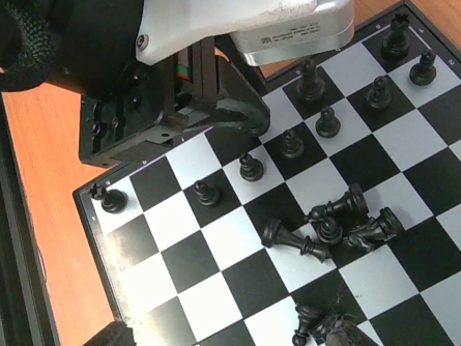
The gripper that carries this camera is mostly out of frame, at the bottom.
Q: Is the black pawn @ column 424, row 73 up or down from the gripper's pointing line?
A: Move up.
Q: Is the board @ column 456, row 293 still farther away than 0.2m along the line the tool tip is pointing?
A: Nope.
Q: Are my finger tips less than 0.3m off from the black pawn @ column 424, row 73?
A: Yep.
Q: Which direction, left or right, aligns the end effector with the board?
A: Easy: right.
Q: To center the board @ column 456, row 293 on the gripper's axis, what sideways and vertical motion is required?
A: The gripper should go 0.121m right and 0.068m down.
